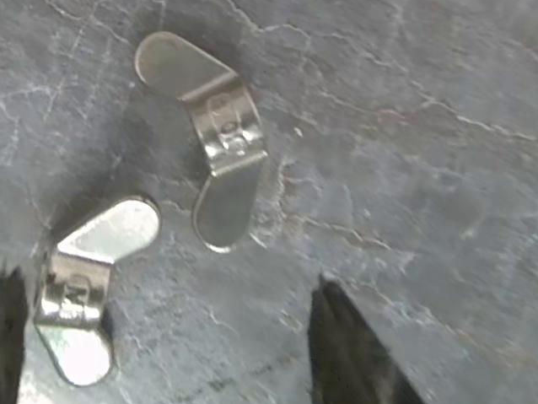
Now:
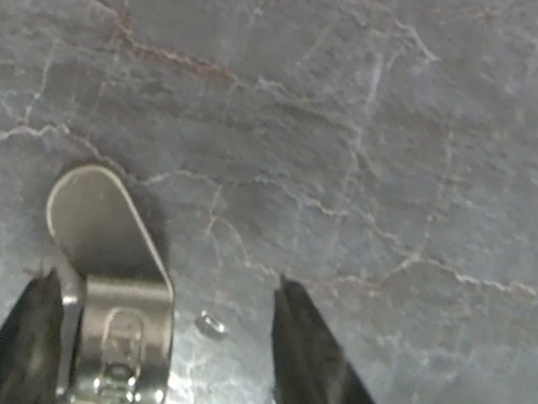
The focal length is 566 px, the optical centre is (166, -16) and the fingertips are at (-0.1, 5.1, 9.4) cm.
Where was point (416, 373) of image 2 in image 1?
[429, 184]
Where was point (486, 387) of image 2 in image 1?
[475, 199]
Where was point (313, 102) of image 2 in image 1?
out of view
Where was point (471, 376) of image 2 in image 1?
[466, 190]
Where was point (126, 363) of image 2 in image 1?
[233, 122]
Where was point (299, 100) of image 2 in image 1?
out of view
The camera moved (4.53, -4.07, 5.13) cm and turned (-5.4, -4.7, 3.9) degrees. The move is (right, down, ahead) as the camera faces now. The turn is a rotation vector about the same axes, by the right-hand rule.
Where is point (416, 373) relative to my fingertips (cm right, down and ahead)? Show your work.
Match in image 1: (429, 184)
Lens distortion: small
With the camera's turn undone = (429, 184) rotated by (5.4, 4.7, -3.9) degrees = (491, 113)
Shift in y = 113 − 373 = -260 px
Pixels from centre = 113 − (-16) = 129 px
Depth = (focal length × move down − pixels from centre × move ahead) ÷ shift = (566 × (-4.07) − 129 × 5.13) ÷ (-260) = (-2303.62 − 661.77) ÷ (-260) = -2965.39 ÷ (-260) = 11.4 cm
Right of the camera ≈ 5.0 cm
Down from the camera ≈ 7.3 cm
From the fingertips = (right, down, depth) − fingertips = (5.0, 7.3, 11.4) − (-0.1, 5.1, 9.4) = (5.1, 2.2, 2.0) cm
Between the fingers? no
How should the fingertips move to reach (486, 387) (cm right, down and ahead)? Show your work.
Match in image 1: (475, 199)
Lens distortion: small
With the camera's turn undone = (475, 199) rotated by (5.4, 4.7, -3.9) degrees = (540, 126)
Shift in y = 126 − 387 = -261 px
Pixels from centre = 126 − (-16) = 142 px
Depth = (focal length × move down − pixels from centre × move ahead) ÷ shift = (566 × (-4.07) − 142 × 5.13) ÷ (-261) = (-2303.62 − 728.46) ÷ (-261) = -3032.08 ÷ (-261) = 11.6 cm
Right of the camera ≈ 6.5 cm
Down from the camera ≈ 7.8 cm
From the fingertips = (right, down, depth) − fingertips = (6.5, 7.8, 11.6) − (-0.1, 5.1, 9.4) = (6.6, 2.7, 2.2) cm
Between the fingers? no
